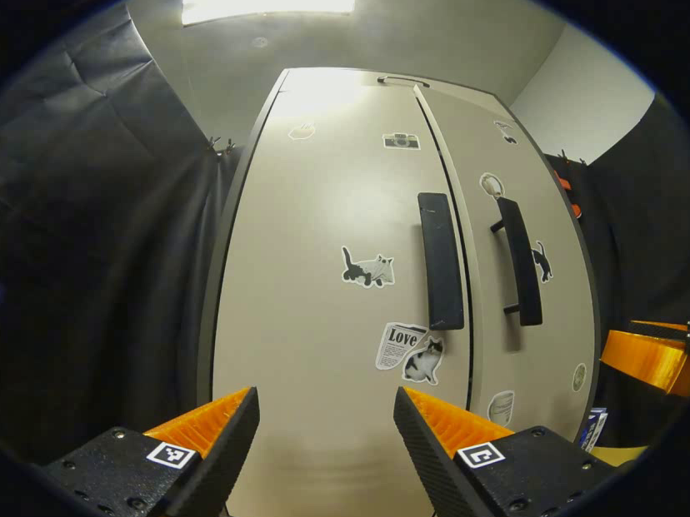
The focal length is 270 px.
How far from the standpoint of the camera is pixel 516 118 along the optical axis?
40.4 centimetres

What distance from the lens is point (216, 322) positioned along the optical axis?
0.229 metres

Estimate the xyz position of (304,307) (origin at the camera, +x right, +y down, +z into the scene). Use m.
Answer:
(-0.037, 0.051, 0.239)

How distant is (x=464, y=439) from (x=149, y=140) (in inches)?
35.98

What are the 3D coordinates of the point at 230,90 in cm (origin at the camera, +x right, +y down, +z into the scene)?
(-79.4, -141.7, 144.3)

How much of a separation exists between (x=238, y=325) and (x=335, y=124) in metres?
0.336

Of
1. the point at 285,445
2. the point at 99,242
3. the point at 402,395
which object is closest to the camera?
the point at 402,395

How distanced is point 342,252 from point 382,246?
41 millimetres

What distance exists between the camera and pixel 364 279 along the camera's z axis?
251 millimetres

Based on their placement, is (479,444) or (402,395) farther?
(402,395)

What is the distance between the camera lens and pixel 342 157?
1.047 feet

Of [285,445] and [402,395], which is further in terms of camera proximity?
[285,445]

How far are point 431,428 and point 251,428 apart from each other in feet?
0.312

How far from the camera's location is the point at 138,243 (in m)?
0.564

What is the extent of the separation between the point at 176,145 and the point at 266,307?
82.9 cm

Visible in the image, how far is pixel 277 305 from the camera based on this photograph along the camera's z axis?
0.238 meters

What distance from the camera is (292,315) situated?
0.770ft

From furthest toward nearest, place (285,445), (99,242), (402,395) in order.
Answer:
1. (99,242)
2. (285,445)
3. (402,395)

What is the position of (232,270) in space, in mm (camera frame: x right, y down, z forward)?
(-112, 13, 249)

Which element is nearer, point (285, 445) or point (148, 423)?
point (285, 445)

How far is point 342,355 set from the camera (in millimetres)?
221

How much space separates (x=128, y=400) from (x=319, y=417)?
0.626 metres

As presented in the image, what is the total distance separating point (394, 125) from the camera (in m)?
0.354
